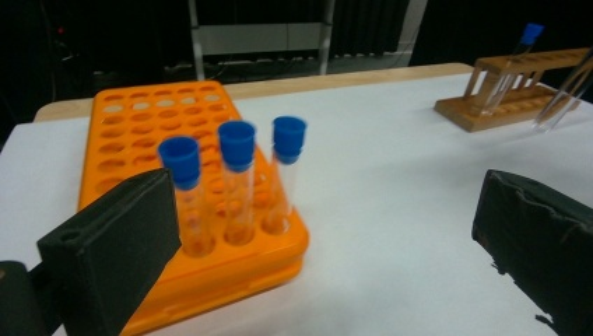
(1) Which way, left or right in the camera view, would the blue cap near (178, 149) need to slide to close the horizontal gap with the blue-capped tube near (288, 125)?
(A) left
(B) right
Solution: B
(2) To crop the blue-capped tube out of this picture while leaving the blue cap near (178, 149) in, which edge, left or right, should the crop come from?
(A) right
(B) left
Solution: A
